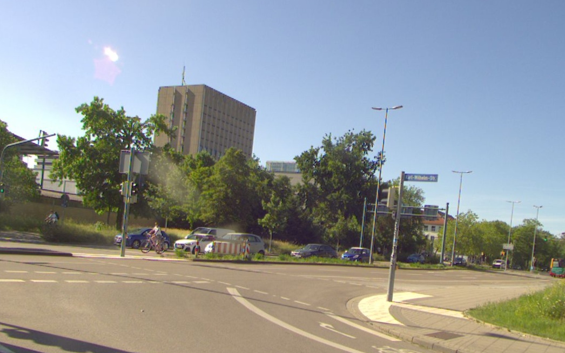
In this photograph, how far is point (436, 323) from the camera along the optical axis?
1189cm

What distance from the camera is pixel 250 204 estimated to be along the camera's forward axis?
65.7m

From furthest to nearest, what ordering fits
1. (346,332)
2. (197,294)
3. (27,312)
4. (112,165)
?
(112,165)
(197,294)
(346,332)
(27,312)

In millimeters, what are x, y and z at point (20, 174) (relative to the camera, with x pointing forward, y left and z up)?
(41656, 20108, 101)

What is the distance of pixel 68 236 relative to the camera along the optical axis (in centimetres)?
3462

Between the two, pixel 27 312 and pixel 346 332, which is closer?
pixel 27 312

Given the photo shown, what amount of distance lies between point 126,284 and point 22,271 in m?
2.76

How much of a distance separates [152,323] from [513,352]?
6299 millimetres

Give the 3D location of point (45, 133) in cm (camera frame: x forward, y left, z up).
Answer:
(2984, 1294, 220)

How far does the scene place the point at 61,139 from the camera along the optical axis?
47965 millimetres

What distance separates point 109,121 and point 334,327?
41.5 metres

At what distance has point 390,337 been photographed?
32.5ft

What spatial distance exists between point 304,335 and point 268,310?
97.8 inches

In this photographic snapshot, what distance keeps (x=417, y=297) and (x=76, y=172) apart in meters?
40.4

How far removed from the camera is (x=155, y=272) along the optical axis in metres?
16.7

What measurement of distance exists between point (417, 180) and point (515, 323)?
4.58 meters

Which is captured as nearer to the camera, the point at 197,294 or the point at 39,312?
the point at 39,312

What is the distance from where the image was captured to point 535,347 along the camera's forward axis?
31.9 feet

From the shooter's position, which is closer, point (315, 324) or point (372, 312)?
point (315, 324)

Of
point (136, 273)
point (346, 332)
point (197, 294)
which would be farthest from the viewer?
point (136, 273)

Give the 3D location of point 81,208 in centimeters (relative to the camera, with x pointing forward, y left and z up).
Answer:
(5845, 2191, -344)

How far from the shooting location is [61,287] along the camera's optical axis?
35.5 feet

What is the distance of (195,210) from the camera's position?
57.9 meters
